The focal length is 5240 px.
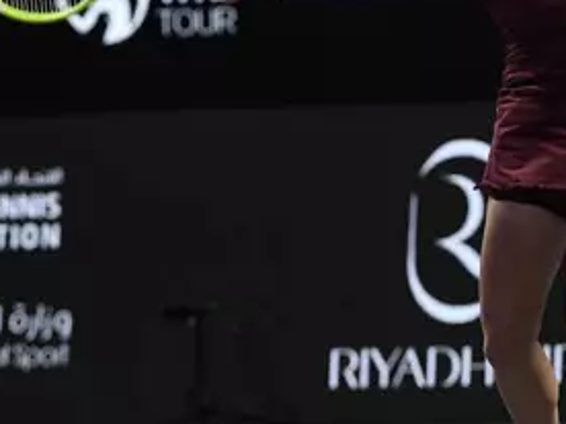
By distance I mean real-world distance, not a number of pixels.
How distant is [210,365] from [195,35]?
5.10 ft

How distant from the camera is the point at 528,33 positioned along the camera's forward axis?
11.2 m

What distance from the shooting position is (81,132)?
986 inches

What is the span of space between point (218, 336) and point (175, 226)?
604mm

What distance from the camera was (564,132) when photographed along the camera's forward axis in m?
11.2

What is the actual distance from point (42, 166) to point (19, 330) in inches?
31.7

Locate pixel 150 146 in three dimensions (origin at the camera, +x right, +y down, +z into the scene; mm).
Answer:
(-629, -312, 24898)

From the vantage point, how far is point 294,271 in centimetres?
2443

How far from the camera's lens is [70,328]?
24835 millimetres

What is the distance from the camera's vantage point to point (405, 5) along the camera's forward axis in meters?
24.5

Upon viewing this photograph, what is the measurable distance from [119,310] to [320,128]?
131cm

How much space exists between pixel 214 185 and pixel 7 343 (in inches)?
49.9

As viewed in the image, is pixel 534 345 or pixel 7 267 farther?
pixel 7 267

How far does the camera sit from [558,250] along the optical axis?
37.7 feet

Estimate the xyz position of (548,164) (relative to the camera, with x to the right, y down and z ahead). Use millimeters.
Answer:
(569, -101, 11237)

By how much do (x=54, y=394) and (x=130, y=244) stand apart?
2.62 feet

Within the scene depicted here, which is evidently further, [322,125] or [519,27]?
[322,125]

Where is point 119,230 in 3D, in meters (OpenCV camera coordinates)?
(-0.78, 0.09, 24.91)

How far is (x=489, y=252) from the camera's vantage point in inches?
456

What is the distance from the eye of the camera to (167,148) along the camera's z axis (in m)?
24.9

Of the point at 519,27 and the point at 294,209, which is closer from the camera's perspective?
the point at 519,27
